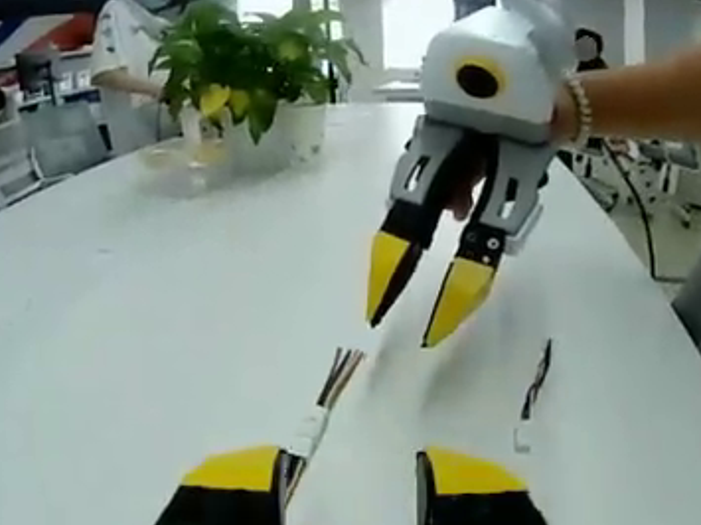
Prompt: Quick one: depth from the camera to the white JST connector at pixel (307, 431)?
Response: 20.4 cm or so.

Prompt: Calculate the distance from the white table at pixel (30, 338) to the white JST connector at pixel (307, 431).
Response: Estimated: 27.9 cm.

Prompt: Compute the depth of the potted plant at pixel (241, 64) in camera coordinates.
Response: Close to 60.0 cm.

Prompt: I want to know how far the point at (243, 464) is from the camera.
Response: Close to 9.4 cm.

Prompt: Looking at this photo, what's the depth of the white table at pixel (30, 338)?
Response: Roughly 29.0 cm.

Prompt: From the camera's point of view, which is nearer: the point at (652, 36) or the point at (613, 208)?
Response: Should be the point at (613, 208).

